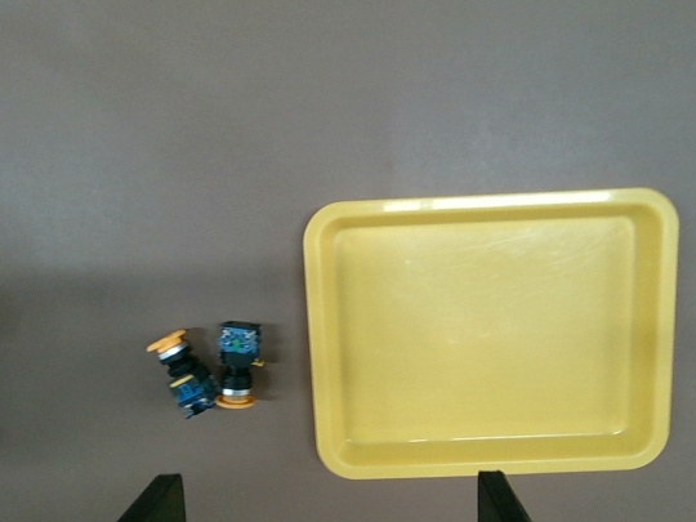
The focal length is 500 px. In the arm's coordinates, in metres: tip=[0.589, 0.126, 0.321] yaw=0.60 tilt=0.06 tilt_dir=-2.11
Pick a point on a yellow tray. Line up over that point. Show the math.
Yellow tray: at (491, 331)
Going straight down, the gripper lands at: (366, 313)
Gap right in the picture ≈ 0.121 m
Gap up in the picture ≈ -0.018 m
Picture right, in the arm's axes = (cos(yaw), sin(yaw)) = (cos(0.60), sin(0.60)) = (0.825, 0.565)
Picture up, in the arm's axes = (-sin(yaw), cos(yaw)) = (-0.565, 0.825)
Move = gap right × picture right + gap up × picture up = 0.121 × (0.825, 0.565) + (-0.018) × (-0.565, 0.825) = (0.110, 0.054) m
Target = tip + move = (0.589, 0.126) + (0.110, 0.054) = (0.699, 0.180) m
Distance to move = √(0.110² + 0.054²) = 0.123 m
Lined up to begin with (within 0.02 m)? 0.123 ≥ 0.02, so no
